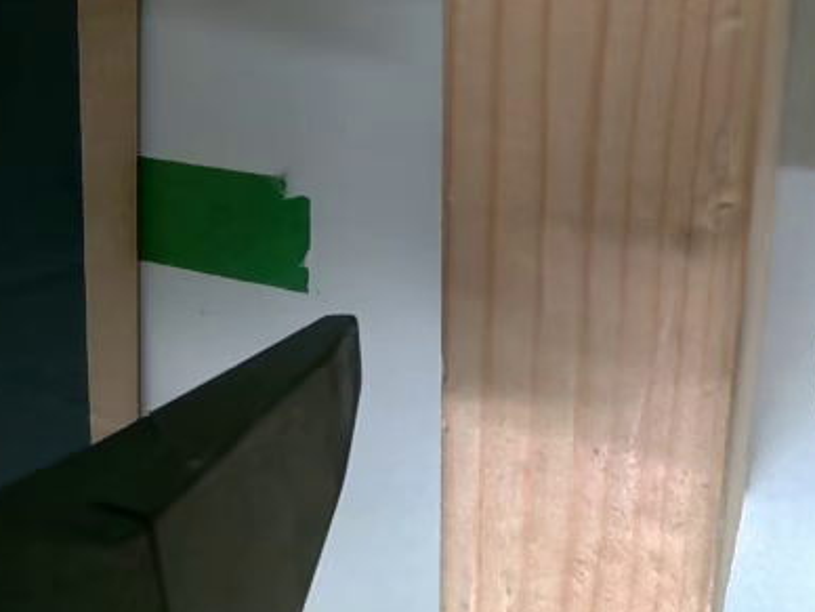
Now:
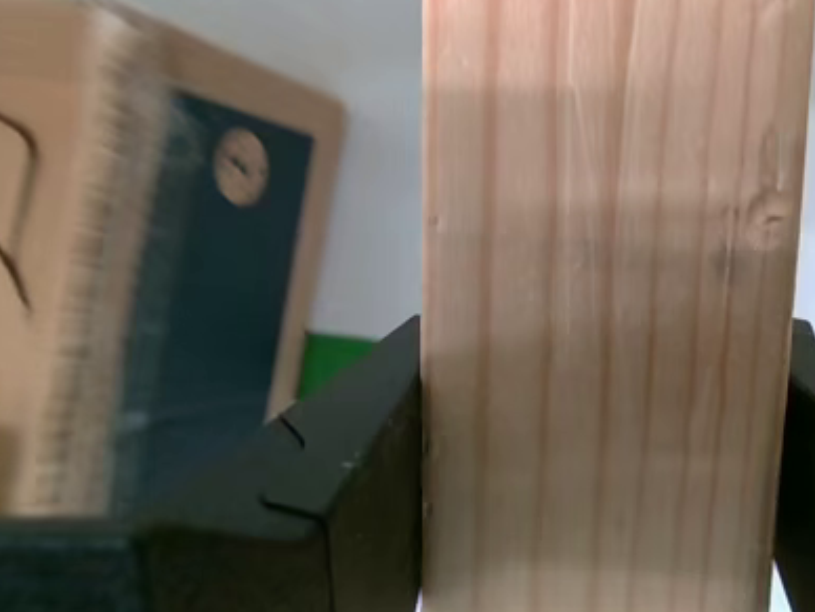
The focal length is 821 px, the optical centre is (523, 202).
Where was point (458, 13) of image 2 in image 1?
moved
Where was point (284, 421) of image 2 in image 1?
on the gripper
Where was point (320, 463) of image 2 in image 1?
on the gripper
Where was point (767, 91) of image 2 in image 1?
moved
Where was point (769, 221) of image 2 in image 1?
moved
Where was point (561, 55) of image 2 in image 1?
moved
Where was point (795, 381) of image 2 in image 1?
on the gripper
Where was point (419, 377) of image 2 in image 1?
on the gripper
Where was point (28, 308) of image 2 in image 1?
out of view
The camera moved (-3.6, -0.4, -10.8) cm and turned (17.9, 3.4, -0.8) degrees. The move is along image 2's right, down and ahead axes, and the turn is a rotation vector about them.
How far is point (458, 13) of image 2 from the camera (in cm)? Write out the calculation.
In image 1: it moved, so can't triangulate
Estimated depth ≈ 7.7 cm
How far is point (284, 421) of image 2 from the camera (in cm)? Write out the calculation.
In image 1: it moves with the camera, so can't triangulate
Estimated depth ≈ 7.4 cm
